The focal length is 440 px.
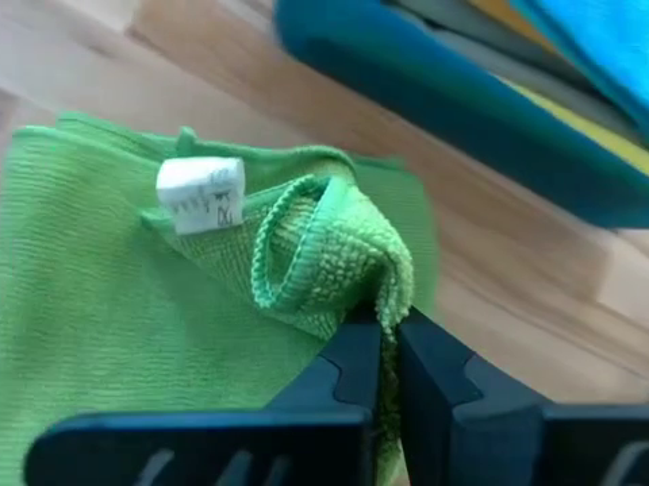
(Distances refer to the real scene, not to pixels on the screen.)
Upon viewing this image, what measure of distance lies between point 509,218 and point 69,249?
0.711 feet

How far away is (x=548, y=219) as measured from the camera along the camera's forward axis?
0.836 feet

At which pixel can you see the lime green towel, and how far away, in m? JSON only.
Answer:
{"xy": [107, 324], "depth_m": 0.170}

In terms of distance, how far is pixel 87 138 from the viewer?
172 millimetres

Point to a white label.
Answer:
(199, 191)

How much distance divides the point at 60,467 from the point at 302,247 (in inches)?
2.91

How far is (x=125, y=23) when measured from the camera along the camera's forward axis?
195mm

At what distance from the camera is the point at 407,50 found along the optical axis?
0.17m

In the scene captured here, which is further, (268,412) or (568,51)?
(568,51)

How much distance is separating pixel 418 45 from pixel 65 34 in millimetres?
148

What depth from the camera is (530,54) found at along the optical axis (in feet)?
0.62

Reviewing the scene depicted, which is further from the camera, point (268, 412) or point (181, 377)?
point (181, 377)

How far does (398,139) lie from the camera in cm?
23.0

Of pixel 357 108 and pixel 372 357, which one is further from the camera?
pixel 357 108

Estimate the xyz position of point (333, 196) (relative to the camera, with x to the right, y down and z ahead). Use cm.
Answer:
(0.2, -1.2, 11.1)

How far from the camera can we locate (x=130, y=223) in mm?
175

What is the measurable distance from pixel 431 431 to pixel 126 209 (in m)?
0.15

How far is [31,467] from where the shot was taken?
3.7 cm

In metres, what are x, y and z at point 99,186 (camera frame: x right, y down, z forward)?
(-0.086, -0.022, 0.170)
